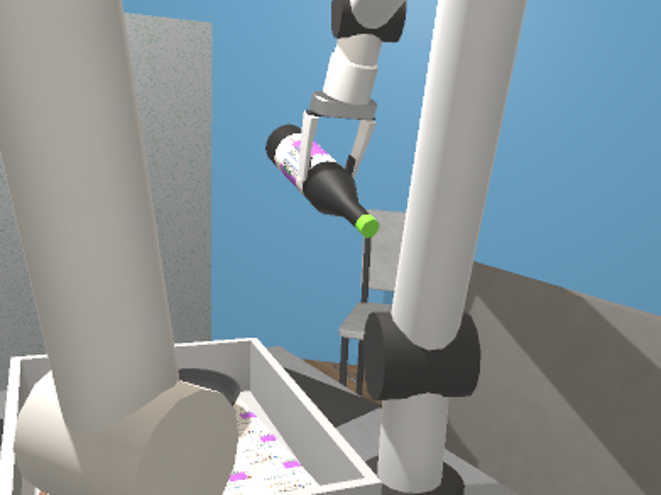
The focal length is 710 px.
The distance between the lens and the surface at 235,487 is 65.1 centimetres.
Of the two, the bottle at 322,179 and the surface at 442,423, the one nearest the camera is the surface at 442,423.
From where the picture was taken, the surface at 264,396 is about 89.9 centimetres away.
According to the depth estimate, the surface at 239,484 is 65.7 centimetres from the camera.
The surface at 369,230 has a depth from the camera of 103.8 centimetres.
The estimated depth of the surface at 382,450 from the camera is 67.5 centimetres.
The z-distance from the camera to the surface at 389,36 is 102.1 centimetres.
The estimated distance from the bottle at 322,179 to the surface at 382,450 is 51.9 centimetres.
